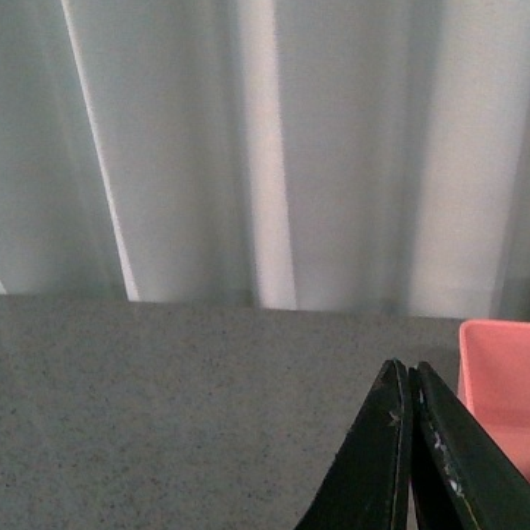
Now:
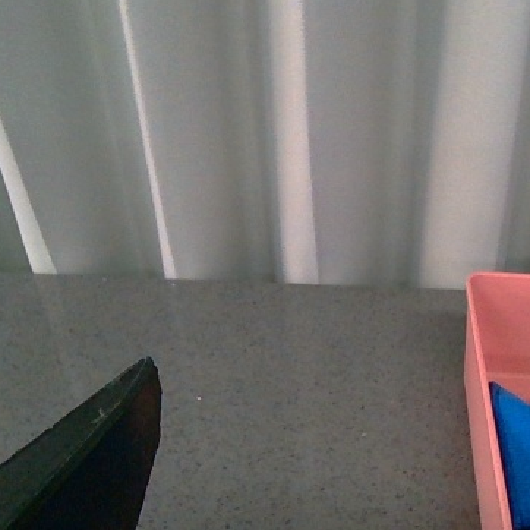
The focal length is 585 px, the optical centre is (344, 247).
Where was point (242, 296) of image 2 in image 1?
[210, 324]
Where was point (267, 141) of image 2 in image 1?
[238, 153]
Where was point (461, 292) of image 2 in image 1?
[455, 324]
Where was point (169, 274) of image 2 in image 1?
[131, 296]
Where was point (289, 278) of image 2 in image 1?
[264, 302]
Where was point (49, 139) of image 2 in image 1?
out of view
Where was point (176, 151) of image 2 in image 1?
[134, 164]
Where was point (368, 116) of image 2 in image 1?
[352, 129]
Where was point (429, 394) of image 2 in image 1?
hidden
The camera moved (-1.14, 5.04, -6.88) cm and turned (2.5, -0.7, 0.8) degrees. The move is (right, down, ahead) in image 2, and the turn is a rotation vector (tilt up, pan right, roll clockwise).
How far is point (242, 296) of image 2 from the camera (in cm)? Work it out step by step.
In image 1: (210, 324)
Lens distortion: small
Corrected for the turn = (210, 324) rotated by (-2.5, 0.7, -0.8) degrees = (218, 352)
Parallax in y = 352 - 296 = 56 px
Pixels from centre = 352 - 247 = 105 px
Depth = (focal length × move down - pixels from centre × move ahead) / parallax = (585 × 5.04 - 105 × (-6.88)) / 56 = (2948.4 - (-722.4)) / 56 = 3670.8 / 56 = 65.5 cm
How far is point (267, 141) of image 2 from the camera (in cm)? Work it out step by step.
In image 1: (238, 153)
Lens distortion: small
Corrected for the turn = (238, 153) rotated by (-2.5, 0.7, -0.8) degrees = (245, 181)
Parallax in y = 181 - 141 = 40 px
Pixels from centre = 181 - 247 = -66 px
Depth = (focal length × move down - pixels from centre × move ahead) / parallax = (585 × 5.04 - (-66) × (-6.88)) / 40 = (2948.4 - 454.08) / 40 = 2494.32 / 40 = 62.4 cm
